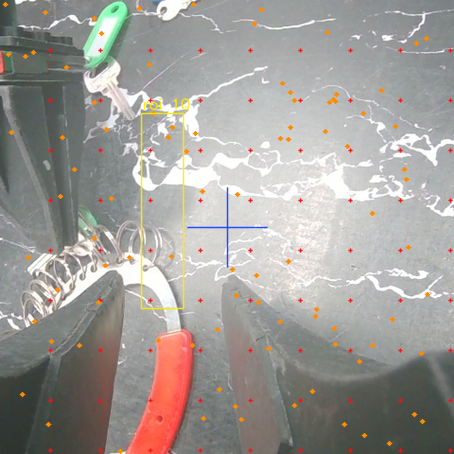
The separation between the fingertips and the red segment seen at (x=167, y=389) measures 6.7cm.
